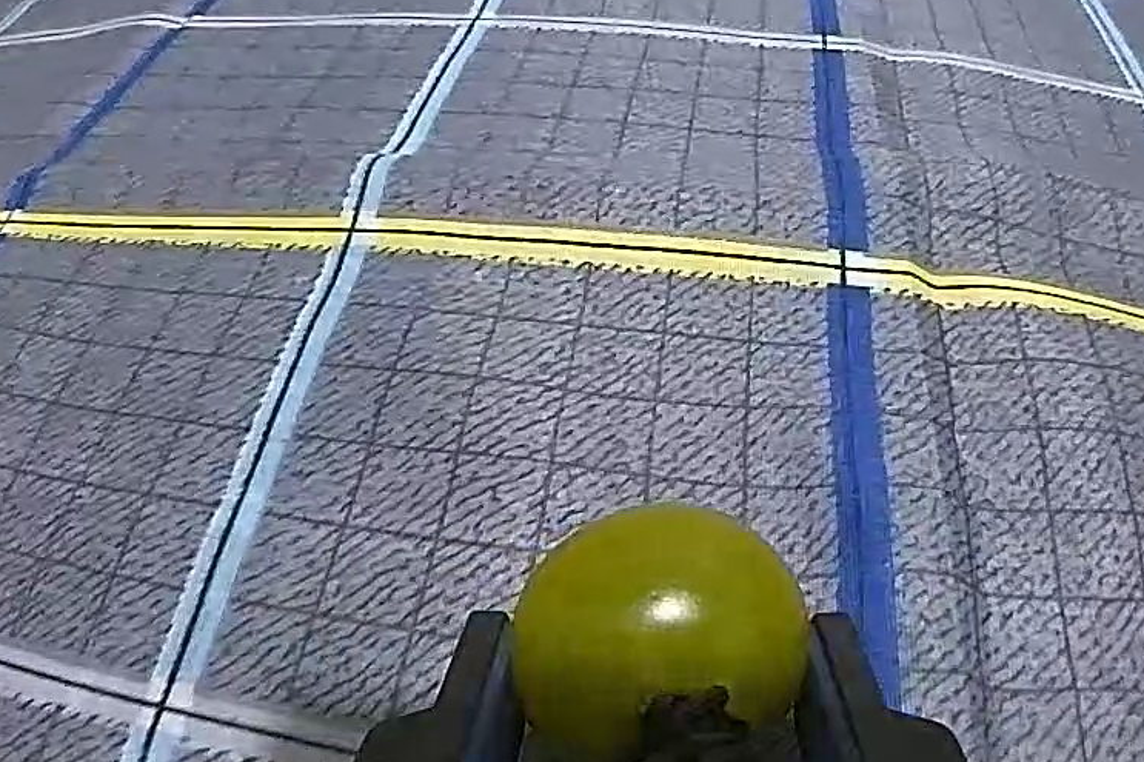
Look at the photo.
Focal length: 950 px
Reply with right or left: which side of the green tomato located at <658, 631> is the blue-grey checked cloth located at <970, 119> on in the image?
Answer:
right
Toward the blue-grey checked cloth located at <970, 119>, does the green tomato located at <658, 631> need to move up or down in the image?
Answer:
up
In comparison to the green tomato located at <658, 631>, how is the blue-grey checked cloth located at <970, 119> placed relative to the camera: farther or closer?
Answer:
farther
